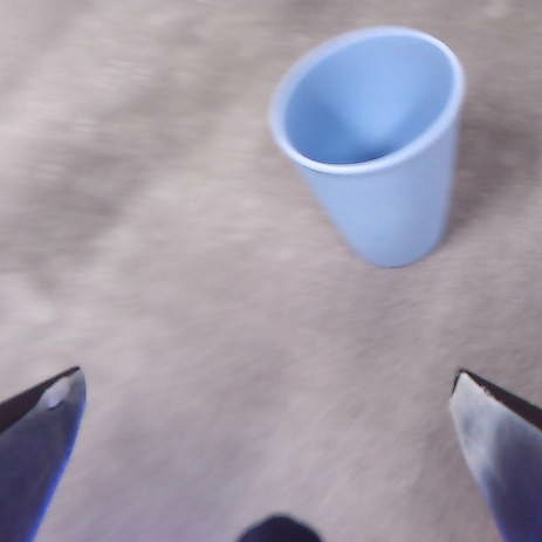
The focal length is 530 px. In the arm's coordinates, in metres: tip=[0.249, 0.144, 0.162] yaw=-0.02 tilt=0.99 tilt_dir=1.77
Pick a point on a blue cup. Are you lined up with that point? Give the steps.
Blue cup: at (364, 111)
Spot straight below the gripper: (364, 499)
Offset right in the image: about 0.029 m
Offset up in the image: about 0.174 m
Image right, in the arm's axes = (cos(yaw), sin(yaw)) = (cos(-0.02), sin(-0.02)) = (1.000, -0.020)
Image up, in the arm's axes = (-sin(yaw), cos(yaw)) = (0.020, 1.000)
Move = offset right * image right + offset up * image up = 0.029 * (1.000, -0.020) + 0.174 * (0.020, 1.000) = (0.032, 0.173) m
New position = tip + move = (0.249, 0.144) + (0.032, 0.173) = (0.281, 0.317) m
Distance to move = sqrt(0.032^2 + 0.173^2) = 0.176 m
Lined up (within 0.02 m)? 0.176 >= 0.02, so no
